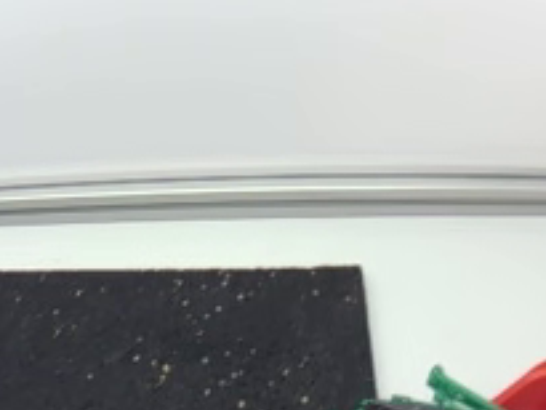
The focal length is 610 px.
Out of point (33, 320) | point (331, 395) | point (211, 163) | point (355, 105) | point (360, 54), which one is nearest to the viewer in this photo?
point (331, 395)

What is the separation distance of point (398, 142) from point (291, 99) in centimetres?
12.3

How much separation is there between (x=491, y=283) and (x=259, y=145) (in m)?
0.273

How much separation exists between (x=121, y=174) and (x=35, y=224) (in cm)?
11.2

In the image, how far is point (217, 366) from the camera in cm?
48.0

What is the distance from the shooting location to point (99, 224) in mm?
628

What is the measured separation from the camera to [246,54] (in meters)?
0.563

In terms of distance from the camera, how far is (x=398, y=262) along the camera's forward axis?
0.581m

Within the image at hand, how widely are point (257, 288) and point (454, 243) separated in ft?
0.692

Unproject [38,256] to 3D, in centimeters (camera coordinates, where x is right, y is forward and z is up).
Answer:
(-24.2, 59.3, -5.2)

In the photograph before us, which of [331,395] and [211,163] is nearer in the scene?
[331,395]

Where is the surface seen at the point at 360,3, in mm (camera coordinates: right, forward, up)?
(84, 530, 184)

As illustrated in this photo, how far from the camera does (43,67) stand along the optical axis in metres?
0.561

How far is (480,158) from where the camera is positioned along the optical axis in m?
0.639

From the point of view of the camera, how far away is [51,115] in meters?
0.599

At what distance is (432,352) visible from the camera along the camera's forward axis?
0.498m

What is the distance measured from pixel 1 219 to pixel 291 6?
0.388 m

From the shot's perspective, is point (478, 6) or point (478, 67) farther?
point (478, 67)

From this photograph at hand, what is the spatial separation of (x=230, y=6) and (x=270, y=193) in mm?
191

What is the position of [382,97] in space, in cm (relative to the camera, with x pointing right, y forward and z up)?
(11.0, 59.4, 10.8)

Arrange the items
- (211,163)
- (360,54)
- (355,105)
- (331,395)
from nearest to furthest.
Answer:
1. (331,395)
2. (360,54)
3. (355,105)
4. (211,163)

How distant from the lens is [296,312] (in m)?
0.521

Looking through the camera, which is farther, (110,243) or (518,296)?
(110,243)
